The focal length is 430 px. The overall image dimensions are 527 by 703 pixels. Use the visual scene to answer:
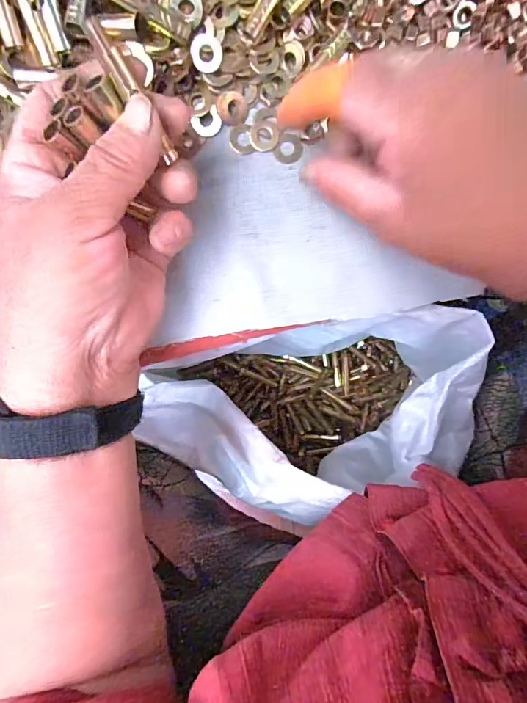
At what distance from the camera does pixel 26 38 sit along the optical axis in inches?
8.34

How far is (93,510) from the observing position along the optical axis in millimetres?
211

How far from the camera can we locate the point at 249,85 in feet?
0.79

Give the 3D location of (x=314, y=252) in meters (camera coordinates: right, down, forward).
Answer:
(0.030, -0.057, 0.250)

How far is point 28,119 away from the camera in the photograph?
0.586ft

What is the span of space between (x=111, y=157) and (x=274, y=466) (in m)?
0.27

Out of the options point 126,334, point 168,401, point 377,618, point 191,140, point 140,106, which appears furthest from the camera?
point 168,401

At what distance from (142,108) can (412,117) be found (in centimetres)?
10.5

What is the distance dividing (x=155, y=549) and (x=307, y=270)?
219 millimetres

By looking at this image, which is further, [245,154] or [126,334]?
[245,154]

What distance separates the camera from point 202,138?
245 millimetres

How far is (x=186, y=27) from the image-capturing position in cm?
21.9

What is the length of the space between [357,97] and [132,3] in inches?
4.96

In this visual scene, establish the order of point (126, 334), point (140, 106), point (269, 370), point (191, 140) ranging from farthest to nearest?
point (269, 370) → point (191, 140) → point (126, 334) → point (140, 106)

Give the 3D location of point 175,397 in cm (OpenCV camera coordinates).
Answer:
(-9.4, 4.9, 46.1)

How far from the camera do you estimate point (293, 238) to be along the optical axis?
0.25 metres

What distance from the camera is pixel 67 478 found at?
0.650 feet

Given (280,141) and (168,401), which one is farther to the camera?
(168,401)

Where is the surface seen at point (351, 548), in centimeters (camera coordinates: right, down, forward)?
(5.5, 12.2, 26.8)

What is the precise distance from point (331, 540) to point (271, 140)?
0.24 metres

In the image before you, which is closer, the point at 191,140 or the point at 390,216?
the point at 390,216

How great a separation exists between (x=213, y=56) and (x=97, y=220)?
127mm

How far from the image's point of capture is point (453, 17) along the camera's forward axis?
23.4cm
